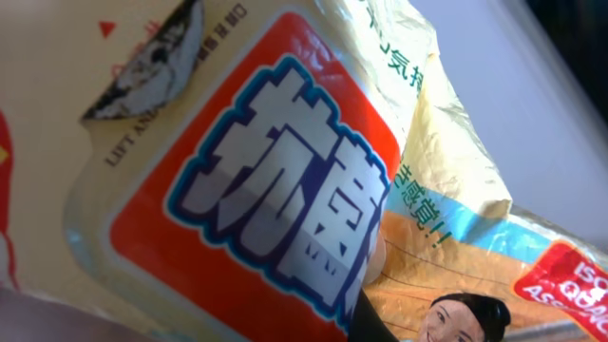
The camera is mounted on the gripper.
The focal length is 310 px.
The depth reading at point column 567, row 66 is 509 mm.
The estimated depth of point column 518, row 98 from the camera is 535 mm.
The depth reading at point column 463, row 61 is 499 mm.
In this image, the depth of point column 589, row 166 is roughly 634 mm.
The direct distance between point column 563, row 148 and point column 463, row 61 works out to 309 mm.
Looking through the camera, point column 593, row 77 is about 524 mm away.
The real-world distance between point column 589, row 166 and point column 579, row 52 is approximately 270 mm.
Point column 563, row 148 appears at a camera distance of 607 mm.
